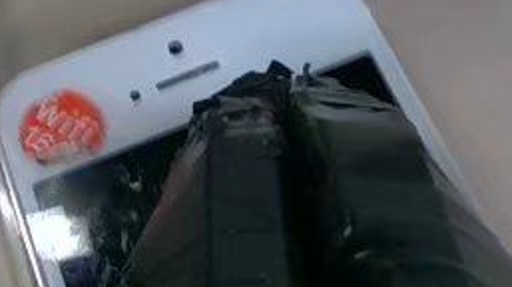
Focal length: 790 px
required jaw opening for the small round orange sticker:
1.2 centimeters
